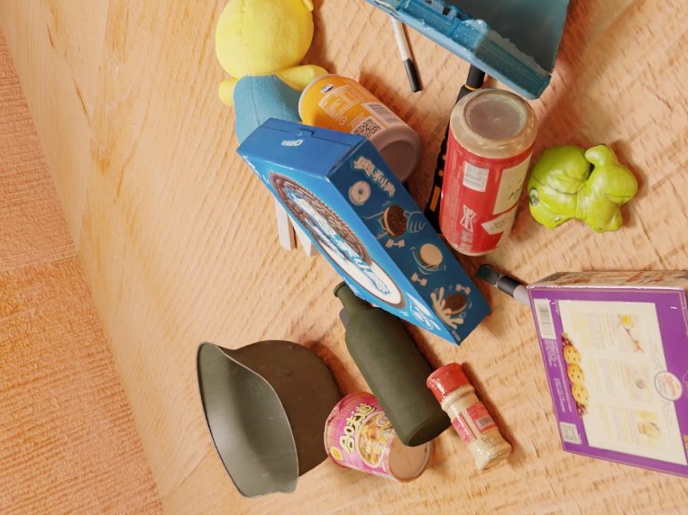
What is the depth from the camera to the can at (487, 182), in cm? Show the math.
Edges: (500, 89), (469, 256)
Actual span across the line of sight ≈ 14.2 cm
Apparent span = √((500 - 469)² + (256 - 89)²) = 170 px
Focal length ≈ 830 px
Distance from the camera = focal length × actual span / apparent span = 830 × 14.2 / 170 = 69.3 cm
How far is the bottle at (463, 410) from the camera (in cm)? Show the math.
Edges: (440, 367), (499, 463)
Actual span across the line of sight ≈ 11.7 cm
Apparent span = √((499 - 440)² + (463 - 367)²) = 113 px
Distance from the camera = focal length × actual span / apparent span = 830 × 11.7 / 113 = 85.9 cm
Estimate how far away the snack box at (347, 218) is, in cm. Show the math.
Edges: (281, 120), (460, 343)
Actual span across the line of sight ≈ 28.6 cm
Apparent span = √((460 - 281)² + (343 - 120)²) = 286 px
Distance from the camera = focal length × actual span / apparent span = 830 × 28.6 / 286 = 83.0 cm
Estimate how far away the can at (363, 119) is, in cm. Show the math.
Edges: (305, 87), (420, 157)
Actual span across the line of sight ≈ 14.2 cm
Apparent span = √((420 - 305)² + (157 - 87)²) = 135 px
Distance from the camera = focal length × actual span / apparent span = 830 × 14.2 / 135 = 87.3 cm
